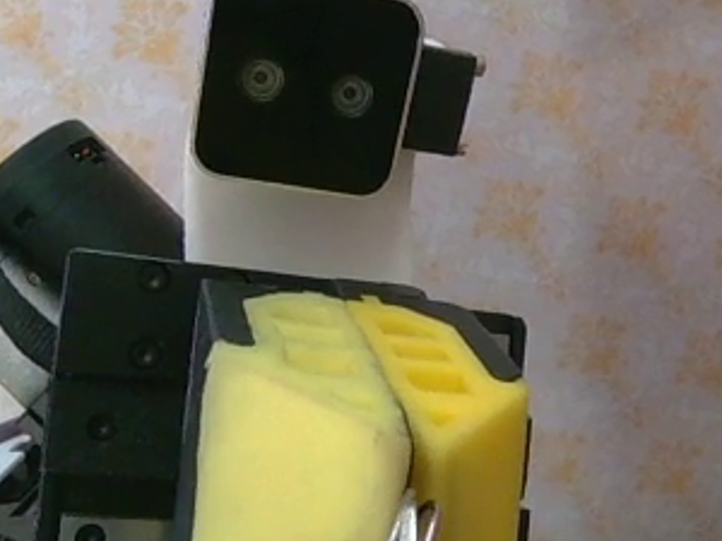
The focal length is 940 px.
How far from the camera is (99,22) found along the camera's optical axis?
66.4 centimetres

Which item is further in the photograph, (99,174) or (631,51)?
(631,51)

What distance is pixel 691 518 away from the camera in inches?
29.25

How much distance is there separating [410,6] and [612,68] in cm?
52.6

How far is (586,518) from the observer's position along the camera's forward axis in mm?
741

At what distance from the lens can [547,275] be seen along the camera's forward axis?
2.307 feet

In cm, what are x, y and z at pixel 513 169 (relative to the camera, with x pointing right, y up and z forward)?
(11.3, 7.4, 68.8)

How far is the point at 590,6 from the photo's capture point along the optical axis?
0.67 meters

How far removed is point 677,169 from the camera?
690 millimetres

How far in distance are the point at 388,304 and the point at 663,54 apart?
0.56m

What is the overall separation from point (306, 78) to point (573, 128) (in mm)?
526

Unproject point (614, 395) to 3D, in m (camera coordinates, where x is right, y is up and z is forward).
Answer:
(0.199, -0.098, 0.722)

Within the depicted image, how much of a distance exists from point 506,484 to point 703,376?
2.097ft

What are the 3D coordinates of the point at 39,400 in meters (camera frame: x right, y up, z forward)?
(-0.095, -0.039, 0.284)

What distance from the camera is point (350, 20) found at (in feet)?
0.61

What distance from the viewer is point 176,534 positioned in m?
0.15

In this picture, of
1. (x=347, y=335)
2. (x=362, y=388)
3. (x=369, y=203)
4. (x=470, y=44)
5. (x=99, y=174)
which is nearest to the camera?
(x=362, y=388)

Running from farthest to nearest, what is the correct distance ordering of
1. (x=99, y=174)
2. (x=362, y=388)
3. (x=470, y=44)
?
(x=470, y=44) > (x=99, y=174) > (x=362, y=388)

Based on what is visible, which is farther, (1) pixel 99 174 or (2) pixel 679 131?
(2) pixel 679 131

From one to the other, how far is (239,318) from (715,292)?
0.63m

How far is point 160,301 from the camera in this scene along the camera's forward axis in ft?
0.62

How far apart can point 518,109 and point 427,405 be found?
0.57 metres

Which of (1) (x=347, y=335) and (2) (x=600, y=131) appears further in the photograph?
(2) (x=600, y=131)
